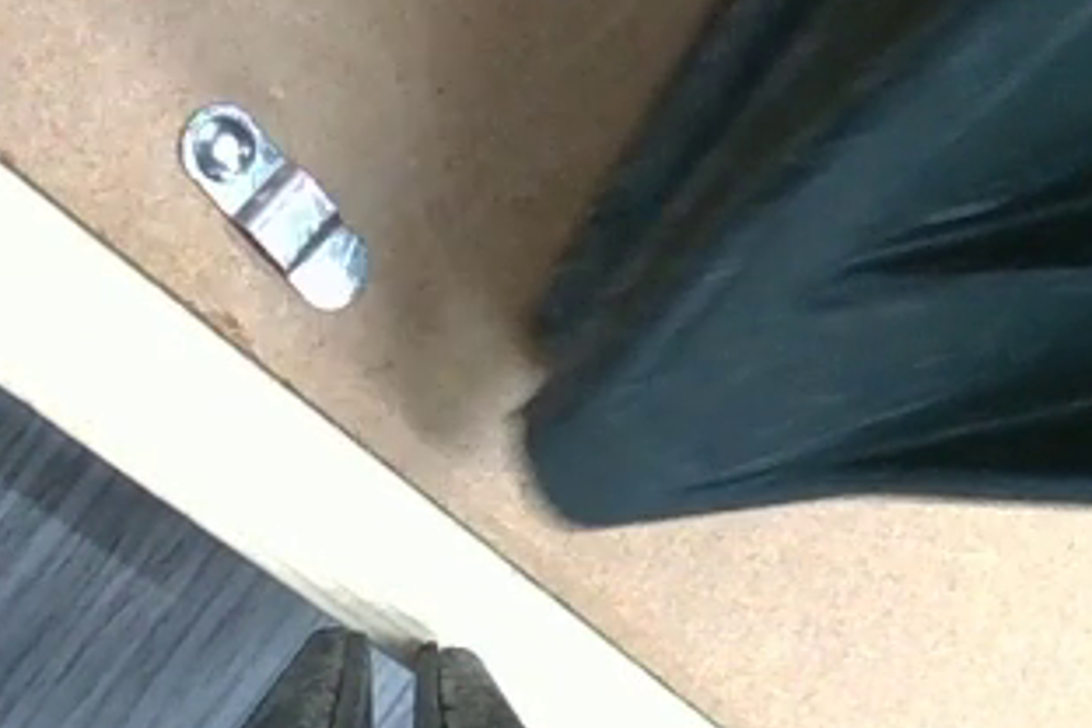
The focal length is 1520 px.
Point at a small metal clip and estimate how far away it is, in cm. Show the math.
Position in the image: (250, 176)
Endpoints: (194, 118), (355, 288)
Size in pixels = √((355 - 194)² + (288 - 118)²) = 234 px
True size ≈ 2.2 cm
Depth = focal length · true size / size in pixels = 1520 · 2.2 / 234 = 14.3 cm
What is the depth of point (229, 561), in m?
0.158
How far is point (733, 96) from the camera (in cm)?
12.6
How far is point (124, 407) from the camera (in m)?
0.131
